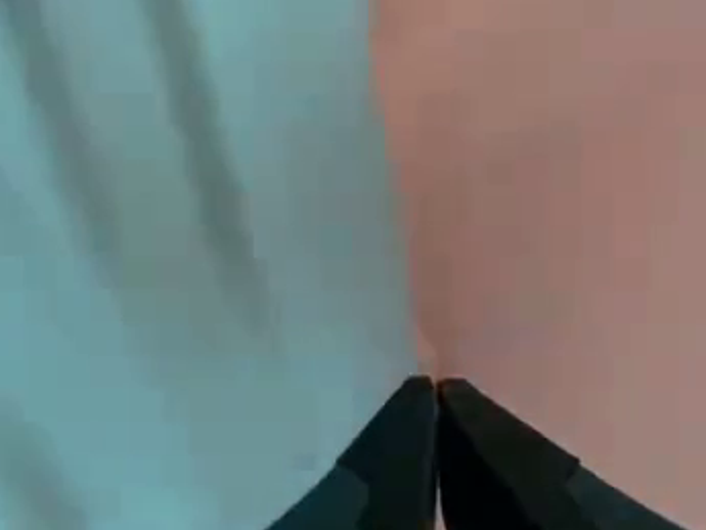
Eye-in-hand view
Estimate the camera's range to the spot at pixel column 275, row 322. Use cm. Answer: Looks like 15.7 centimetres.
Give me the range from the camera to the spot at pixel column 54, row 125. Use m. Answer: Estimated at 0.153 metres.
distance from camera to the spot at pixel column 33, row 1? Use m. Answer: The spot at pixel column 33, row 1 sits about 0.147 metres away.
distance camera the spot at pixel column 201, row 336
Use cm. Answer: The camera is 16.0 centimetres from the spot at pixel column 201, row 336.
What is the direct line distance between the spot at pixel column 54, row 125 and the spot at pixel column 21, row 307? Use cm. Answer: My estimate is 4.4 centimetres.
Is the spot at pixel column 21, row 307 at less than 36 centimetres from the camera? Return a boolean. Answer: True
